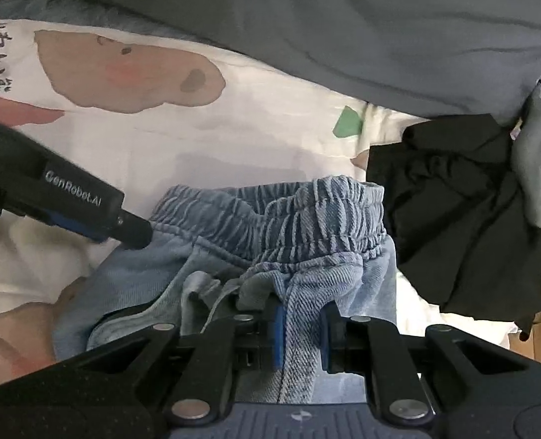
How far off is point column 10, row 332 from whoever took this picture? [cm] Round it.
About 18cm.
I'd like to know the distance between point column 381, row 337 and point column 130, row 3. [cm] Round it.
Straight line: 37cm.
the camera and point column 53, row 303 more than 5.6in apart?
Yes.
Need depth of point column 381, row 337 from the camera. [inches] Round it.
About 3in from the camera.
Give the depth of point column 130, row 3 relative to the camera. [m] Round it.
Depth: 0.30m.
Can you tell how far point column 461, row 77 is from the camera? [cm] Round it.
Somewhere near 37cm.
